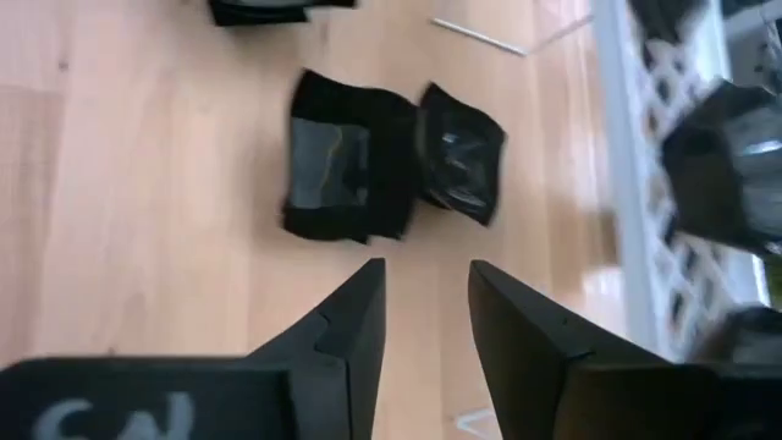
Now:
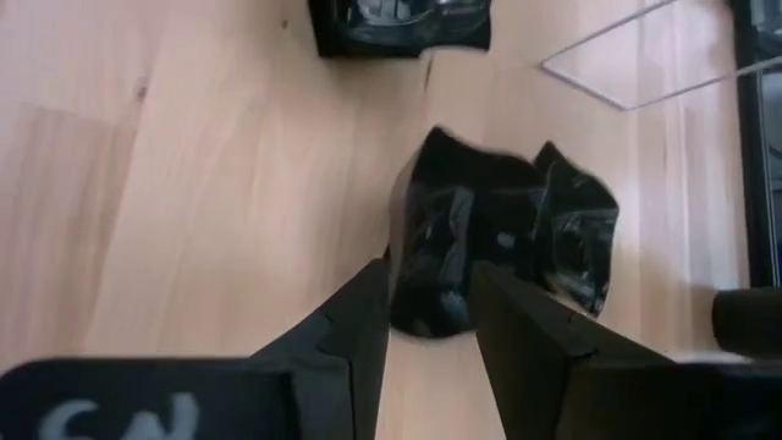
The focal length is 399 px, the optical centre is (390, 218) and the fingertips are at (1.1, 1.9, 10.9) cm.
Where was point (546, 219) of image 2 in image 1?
[427, 145]
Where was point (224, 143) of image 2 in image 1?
[142, 108]
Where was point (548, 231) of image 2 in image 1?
[429, 155]
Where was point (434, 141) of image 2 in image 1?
[306, 82]
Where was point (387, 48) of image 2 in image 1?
[276, 11]
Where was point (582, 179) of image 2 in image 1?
[466, 111]
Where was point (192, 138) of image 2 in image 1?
[114, 103]
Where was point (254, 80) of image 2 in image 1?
[162, 51]
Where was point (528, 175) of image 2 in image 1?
[399, 106]
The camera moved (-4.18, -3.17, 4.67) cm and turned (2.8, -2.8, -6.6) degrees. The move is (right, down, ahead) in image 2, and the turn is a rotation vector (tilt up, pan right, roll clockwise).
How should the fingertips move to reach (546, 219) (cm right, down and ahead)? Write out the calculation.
Match in image 1: (427, 145)
Lens distortion: small
Corrected for the turn = (427, 145) rotated by (-2.8, 2.8, 6.6) degrees = (453, 170)
Shift in x = 453 − 546 = -93 px
Pixels from centre = 453 − 390 = 63 px
Depth = (focal length × move right − pixels from centre × move ahead) ÷ shift = (399 × (-4.18) − 63 × 4.67) ÷ (-93) = (-1667.82 − 294.21) ÷ (-93) = -1962.03 ÷ (-93) = 21.1 cm
Right of the camera = (x − centre x) × depth ÷ focal length = (546 − 390) × 21.1 ÷ 399 = 8.2 cm
Down from the camera = (y − centre y) × depth ÷ focal length = (219 − 218) × 21.1 ÷ 399 = 0.1 cm
Offset = (right, down, depth) − fingertips = (8.2, 0.1, 21.1) − (1.1, 1.9, 10.9) = (7.1, -1.8, 10.2) cm
Between the fingers? no
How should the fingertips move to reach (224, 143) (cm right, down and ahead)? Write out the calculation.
Match in image 1: (142, 108)
Lens distortion: small
Corrected for the turn = (142, 108) rotated by (-2.8, 2.8, 6.6) degrees = (184, 106)
Shift in x = 184 − 224 = -40 px
Pixels from centre = 184 − 390 = -206 px
Depth = (focal length × move right − pixels from centre × move ahead) ÷ shift = (399 × (-4.18) − (-206) × 4.67) ÷ (-40) = (-1667.82 − (-962.02)) ÷ (-40) = -705.8 ÷ (-40) = 17.6 cm
Right of the camera = (x − centre x) × depth ÷ focal length = (224 − 390) × 17.6 ÷ 399 = -7.3 cm
Down from the camera = (y − centre y) × depth ÷ focal length = (143 − 218) × 17.6 ÷ 399 = -3.3 cm
Offset = (right, down, depth) − fingertips = (-7.3, -3.3, 17.6) − (1.1, 1.9, 10.9) = (-8.4, -5.2, 6.7) cm
Between the fingers? no
